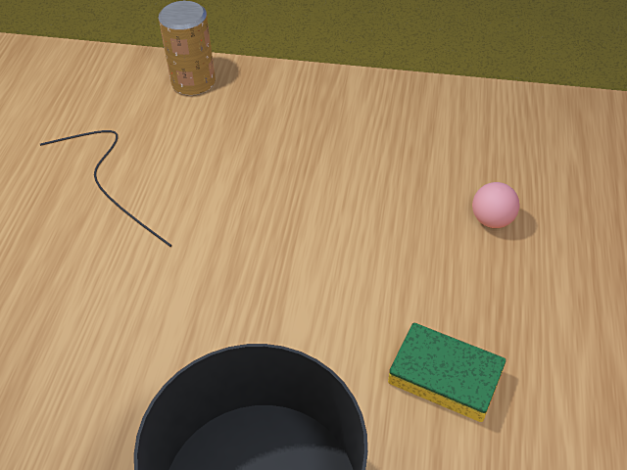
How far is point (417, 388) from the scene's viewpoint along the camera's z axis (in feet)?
2.628

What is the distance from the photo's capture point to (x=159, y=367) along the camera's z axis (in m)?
0.840

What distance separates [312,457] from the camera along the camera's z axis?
0.768 meters

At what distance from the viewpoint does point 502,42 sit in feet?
7.380

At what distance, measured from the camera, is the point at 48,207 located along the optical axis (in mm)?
995

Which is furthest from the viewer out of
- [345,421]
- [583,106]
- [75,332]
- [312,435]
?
[583,106]

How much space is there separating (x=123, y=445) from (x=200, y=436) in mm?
78

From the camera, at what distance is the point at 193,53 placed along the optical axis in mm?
1074

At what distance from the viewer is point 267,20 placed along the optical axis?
2.335 meters

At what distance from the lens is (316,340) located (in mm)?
860

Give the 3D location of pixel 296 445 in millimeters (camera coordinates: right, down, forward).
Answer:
(-17, 212, 776)

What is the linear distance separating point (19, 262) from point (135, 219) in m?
0.148

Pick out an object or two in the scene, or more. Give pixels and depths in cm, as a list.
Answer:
- ball [496,205]: 92.2 cm

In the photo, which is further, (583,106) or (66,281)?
(583,106)

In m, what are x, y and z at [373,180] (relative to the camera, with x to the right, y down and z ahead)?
(0.080, -0.072, 1.018)

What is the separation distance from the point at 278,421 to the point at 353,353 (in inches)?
4.51

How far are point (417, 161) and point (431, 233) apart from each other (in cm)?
12.8

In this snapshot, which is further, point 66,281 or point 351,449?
point 66,281
